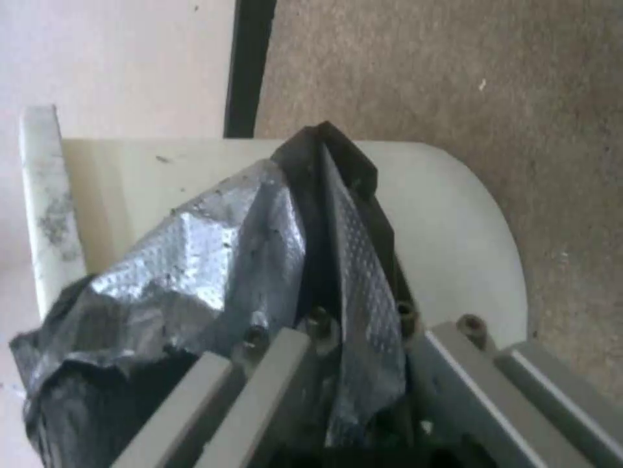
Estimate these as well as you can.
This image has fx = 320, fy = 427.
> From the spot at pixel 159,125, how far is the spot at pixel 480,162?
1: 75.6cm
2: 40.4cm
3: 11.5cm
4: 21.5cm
2
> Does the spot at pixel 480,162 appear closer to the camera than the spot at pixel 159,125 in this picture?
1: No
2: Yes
2
